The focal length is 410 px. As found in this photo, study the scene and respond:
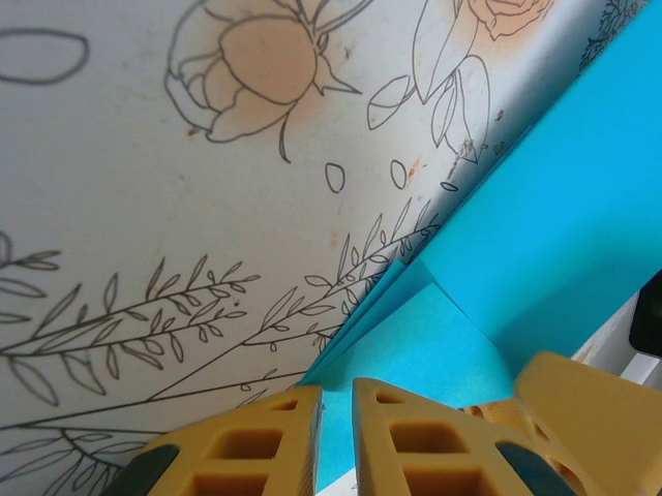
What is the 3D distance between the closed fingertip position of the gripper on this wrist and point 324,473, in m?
0.027

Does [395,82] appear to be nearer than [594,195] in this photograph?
Yes

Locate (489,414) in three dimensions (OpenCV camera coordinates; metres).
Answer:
(0.055, 0.056, 0.137)

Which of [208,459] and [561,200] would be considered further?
[561,200]

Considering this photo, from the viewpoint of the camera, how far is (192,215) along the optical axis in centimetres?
5.1

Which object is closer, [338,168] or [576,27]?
[338,168]

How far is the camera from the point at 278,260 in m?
0.065

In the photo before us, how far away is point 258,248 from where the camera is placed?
0.200 feet

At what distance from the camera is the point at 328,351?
0.089 meters

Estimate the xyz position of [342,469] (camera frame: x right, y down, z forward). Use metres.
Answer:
(0.004, 0.060, 0.109)

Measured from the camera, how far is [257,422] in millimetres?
72

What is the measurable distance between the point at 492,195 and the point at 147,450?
8.4 centimetres

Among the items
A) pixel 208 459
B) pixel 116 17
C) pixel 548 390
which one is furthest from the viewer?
pixel 548 390

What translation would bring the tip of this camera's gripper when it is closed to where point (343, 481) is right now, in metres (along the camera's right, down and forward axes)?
(0.004, 0.042, 0.040)

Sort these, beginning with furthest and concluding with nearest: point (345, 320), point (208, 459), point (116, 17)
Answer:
1. point (345, 320)
2. point (208, 459)
3. point (116, 17)

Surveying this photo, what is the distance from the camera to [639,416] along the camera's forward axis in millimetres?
99

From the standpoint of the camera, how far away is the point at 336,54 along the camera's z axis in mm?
53

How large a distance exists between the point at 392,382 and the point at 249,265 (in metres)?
0.059

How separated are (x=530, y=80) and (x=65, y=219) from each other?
0.091 meters

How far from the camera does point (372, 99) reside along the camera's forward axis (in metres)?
0.061

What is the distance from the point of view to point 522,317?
4.70 inches

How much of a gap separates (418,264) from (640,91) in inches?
2.67

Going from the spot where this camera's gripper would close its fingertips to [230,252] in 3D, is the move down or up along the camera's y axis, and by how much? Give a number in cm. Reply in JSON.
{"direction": "up", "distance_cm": 3.4}

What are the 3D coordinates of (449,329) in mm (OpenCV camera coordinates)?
(32, 21, 105)

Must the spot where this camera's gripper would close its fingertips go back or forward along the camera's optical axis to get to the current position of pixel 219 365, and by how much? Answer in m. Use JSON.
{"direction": "back", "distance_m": 0.025}

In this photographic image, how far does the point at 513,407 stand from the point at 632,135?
8.9cm

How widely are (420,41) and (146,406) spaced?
2.75 inches
